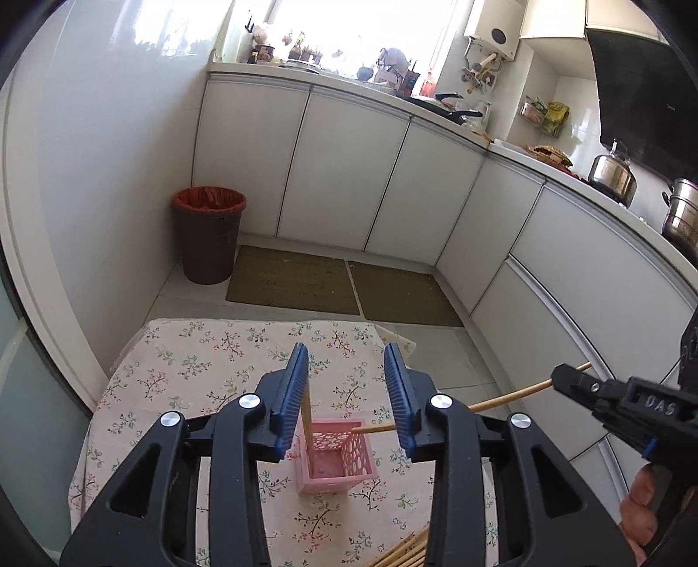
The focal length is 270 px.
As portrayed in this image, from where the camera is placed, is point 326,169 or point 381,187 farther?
point 381,187

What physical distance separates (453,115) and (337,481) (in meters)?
1.307

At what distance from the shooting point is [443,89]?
125.5 centimetres

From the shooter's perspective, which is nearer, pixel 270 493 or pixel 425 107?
pixel 270 493

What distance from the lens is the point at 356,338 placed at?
0.518 meters

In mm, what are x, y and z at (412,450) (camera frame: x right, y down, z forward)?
(19, 49, 68)

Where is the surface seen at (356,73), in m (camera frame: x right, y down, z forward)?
(0.043, -1.232, 1.204)

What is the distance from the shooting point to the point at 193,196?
833 millimetres

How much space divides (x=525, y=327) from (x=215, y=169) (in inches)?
50.61

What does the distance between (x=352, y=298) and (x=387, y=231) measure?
35.9 cm

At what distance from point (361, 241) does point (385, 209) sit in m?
0.189

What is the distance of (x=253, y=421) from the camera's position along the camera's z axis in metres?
0.073

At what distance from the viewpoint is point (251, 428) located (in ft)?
0.233

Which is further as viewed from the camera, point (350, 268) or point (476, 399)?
point (350, 268)

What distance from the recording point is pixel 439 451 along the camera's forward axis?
2.66 inches

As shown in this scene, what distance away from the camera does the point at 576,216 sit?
1.960 ft

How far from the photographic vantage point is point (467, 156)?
1016 mm

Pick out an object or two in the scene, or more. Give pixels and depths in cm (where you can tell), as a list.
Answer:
- pink basket [334, 456]: 32.2 cm
- chopstick [306, 415]
